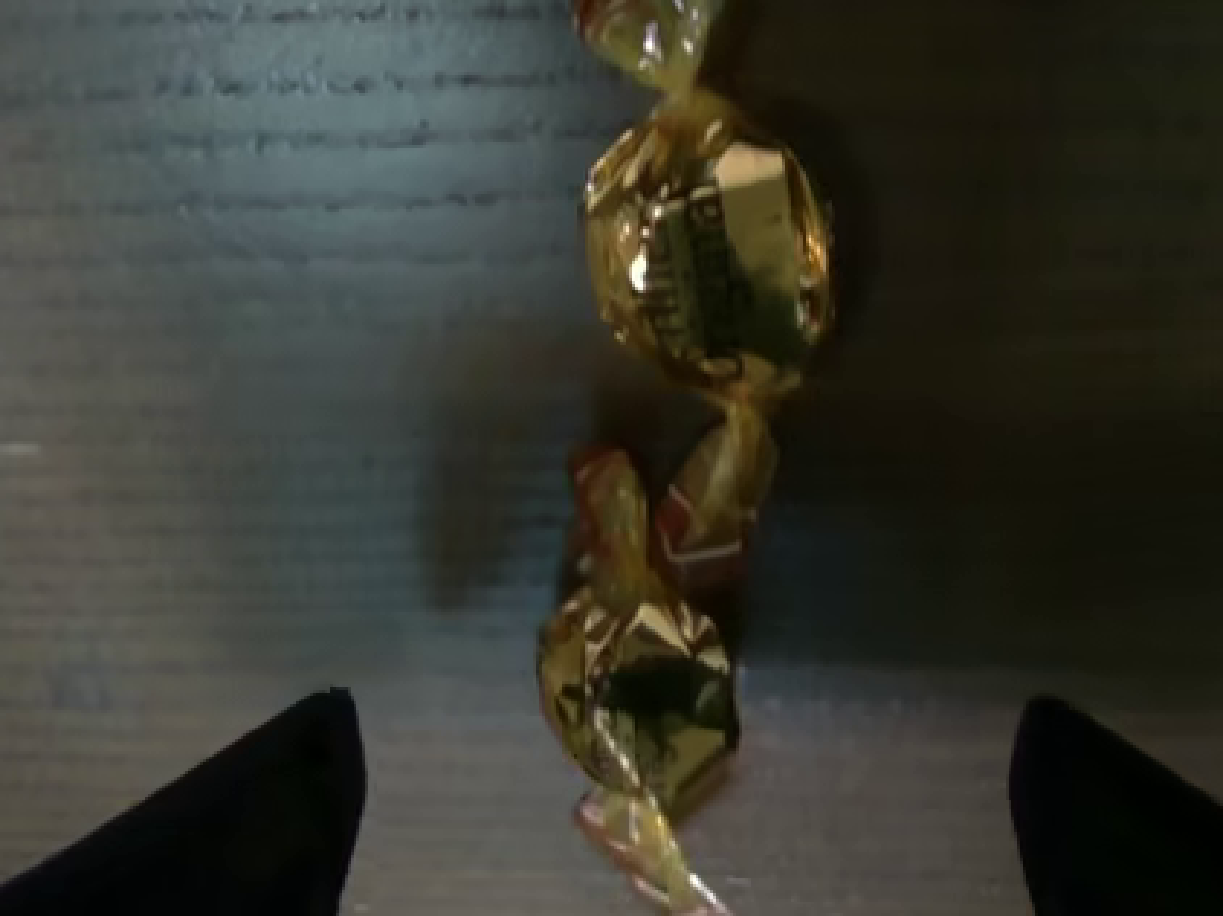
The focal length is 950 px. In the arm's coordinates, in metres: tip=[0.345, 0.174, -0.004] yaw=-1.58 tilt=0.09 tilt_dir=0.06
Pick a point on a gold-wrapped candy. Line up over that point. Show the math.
Gold-wrapped candy: pixel (705, 221)
Going straight down, the gripper lands at: (699, 694)
Gap right in the image ≈ 0.000 m
Gap up in the image ≈ 0.050 m
Image right, in the arm's axes = (cos(yaw), sin(yaw)) = (cos(-1.58), sin(-1.58)) = (-0.009, -1.000)
Image up, in the arm's axes = (-sin(yaw), cos(yaw)) = (1.000, -0.009)
Move = gap right * image right + gap up * image up = 0.000 * (-0.009, -1.000) + 0.050 * (1.000, -0.009) = (0.050, 0.000) m
Goal = tip + move = (0.345, 0.174) + (0.050, 0.000) = (0.395, 0.174) m
Distance to move = sqrt(0.050^2 + 0.000^2) = 0.050 m
Lined up before the move (within 0.02 m)? 0.050 >= 0.02, so no
